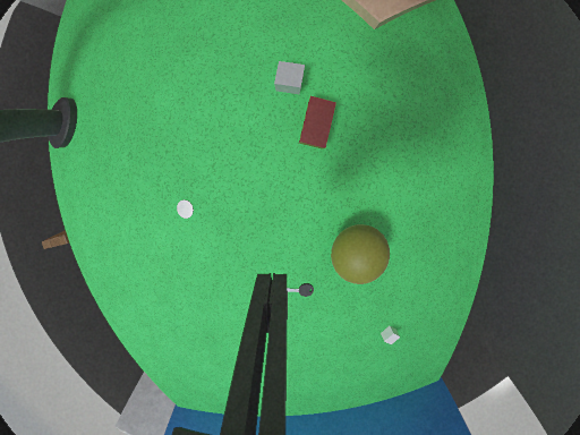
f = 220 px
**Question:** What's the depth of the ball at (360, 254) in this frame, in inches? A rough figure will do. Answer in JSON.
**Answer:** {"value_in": 8}

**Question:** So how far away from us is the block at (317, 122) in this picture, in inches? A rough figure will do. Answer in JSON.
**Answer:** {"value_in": 8}

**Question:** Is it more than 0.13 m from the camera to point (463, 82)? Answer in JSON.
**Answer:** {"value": true}

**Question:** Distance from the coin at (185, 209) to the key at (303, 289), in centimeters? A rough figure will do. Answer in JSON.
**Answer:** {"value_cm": 18}

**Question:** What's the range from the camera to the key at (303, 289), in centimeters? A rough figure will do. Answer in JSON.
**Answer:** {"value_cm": 28}

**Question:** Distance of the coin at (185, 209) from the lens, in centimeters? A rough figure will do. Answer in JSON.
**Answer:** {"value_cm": 25}

